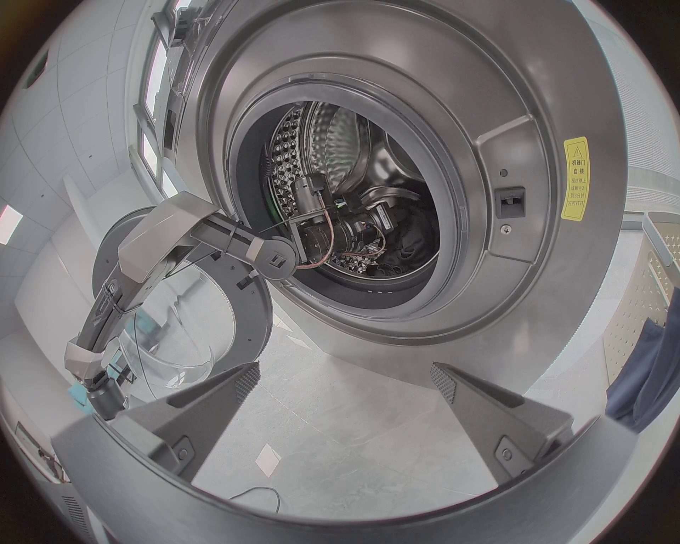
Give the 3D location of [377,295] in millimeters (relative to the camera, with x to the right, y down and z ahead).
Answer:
(62, 41, 309)

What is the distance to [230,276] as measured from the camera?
32.1 cm

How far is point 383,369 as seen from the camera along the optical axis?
1.490 feet

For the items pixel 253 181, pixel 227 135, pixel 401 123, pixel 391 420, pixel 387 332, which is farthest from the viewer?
pixel 391 420

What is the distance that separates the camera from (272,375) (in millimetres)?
649

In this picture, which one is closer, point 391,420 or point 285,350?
point 391,420

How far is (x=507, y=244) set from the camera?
11.2 centimetres

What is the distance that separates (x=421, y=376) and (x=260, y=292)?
401 mm

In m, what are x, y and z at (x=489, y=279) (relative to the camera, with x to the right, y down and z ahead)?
(0.138, 0.007, 0.142)

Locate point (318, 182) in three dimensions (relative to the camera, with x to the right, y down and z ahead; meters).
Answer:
(-0.029, -0.120, 0.232)

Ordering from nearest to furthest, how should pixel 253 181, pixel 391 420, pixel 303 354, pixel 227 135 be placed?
pixel 227 135, pixel 253 181, pixel 391 420, pixel 303 354

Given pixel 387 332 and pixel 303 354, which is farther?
pixel 303 354

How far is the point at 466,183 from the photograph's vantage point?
10.4cm

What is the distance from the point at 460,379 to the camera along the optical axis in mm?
66

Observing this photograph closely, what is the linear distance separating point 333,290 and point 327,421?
0.401 metres

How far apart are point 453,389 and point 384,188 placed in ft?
1.422

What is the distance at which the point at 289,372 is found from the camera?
2.074ft

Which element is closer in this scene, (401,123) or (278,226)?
(401,123)

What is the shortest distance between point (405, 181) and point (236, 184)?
34.1 centimetres

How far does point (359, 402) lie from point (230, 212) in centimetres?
55.9

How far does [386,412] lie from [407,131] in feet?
1.798

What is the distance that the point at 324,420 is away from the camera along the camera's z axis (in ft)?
1.434

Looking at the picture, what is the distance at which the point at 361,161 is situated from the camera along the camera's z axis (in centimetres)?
39.3
